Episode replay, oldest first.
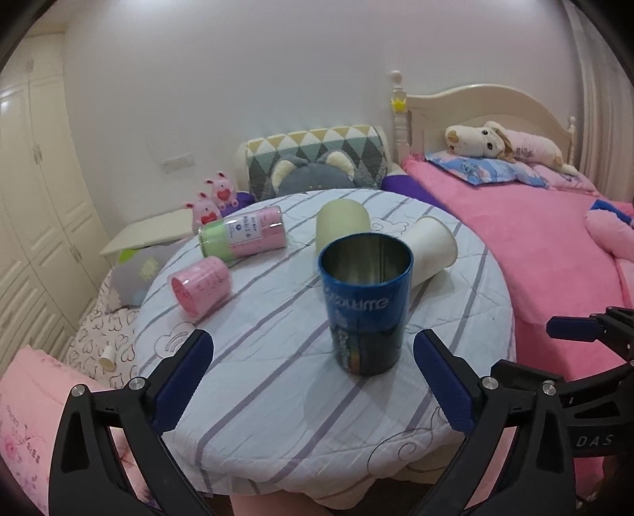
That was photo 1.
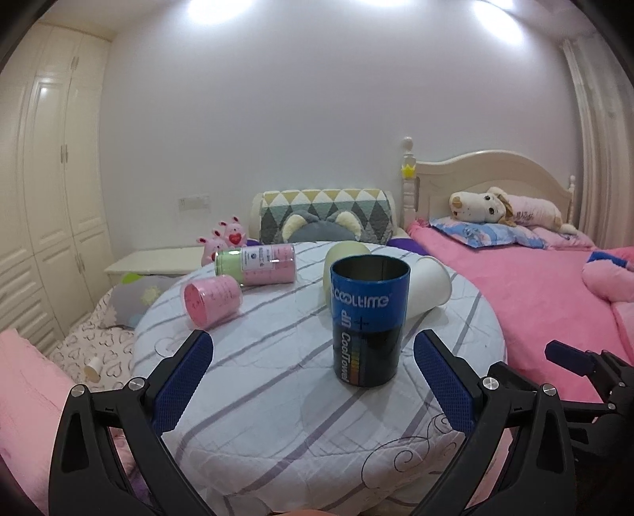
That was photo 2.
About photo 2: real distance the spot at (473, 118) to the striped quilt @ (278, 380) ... 168.3 centimeters
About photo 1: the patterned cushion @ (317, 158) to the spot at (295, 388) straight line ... 103.1 centimeters
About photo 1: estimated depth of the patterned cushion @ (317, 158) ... 104.7 centimeters
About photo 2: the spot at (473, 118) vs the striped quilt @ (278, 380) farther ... The spot at (473, 118)
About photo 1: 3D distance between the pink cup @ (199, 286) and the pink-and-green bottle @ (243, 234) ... 11.5 centimeters
